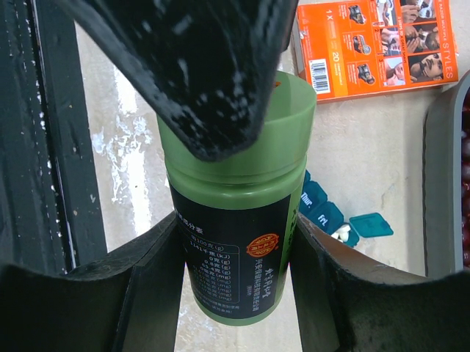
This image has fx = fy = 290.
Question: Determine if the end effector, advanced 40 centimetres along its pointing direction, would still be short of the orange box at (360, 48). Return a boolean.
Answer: false

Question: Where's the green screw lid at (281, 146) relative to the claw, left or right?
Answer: right

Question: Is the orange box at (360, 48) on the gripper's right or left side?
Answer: right

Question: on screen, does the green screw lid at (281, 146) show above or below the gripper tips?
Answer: above

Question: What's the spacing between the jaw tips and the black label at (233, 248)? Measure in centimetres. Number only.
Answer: 4.9

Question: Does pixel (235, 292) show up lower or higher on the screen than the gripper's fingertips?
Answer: lower

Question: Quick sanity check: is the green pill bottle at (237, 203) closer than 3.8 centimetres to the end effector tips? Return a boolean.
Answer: false

